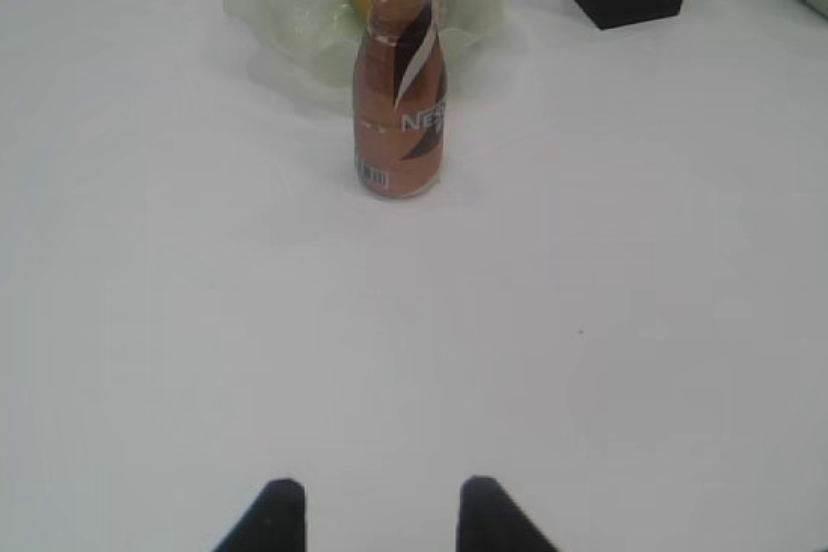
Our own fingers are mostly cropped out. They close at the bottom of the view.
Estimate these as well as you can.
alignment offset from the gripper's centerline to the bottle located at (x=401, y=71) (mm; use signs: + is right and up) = 14, 61
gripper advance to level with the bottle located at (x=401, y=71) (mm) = 344
